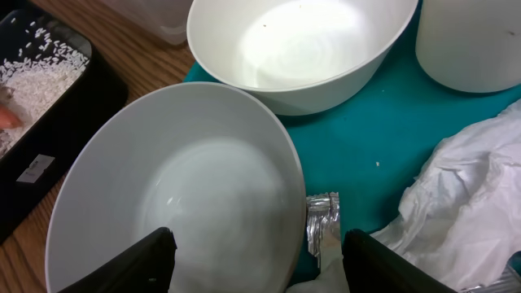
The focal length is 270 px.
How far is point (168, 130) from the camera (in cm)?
15.3
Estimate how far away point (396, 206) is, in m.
0.130
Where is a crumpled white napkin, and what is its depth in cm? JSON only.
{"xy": [456, 187], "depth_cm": 9.3}
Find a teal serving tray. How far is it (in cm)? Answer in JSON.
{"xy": [383, 122], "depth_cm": 14.8}
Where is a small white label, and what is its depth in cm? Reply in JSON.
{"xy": [37, 169], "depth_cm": 17.8}
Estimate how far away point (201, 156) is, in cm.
16.3
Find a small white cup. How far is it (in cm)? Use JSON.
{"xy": [480, 41], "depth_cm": 10.7}
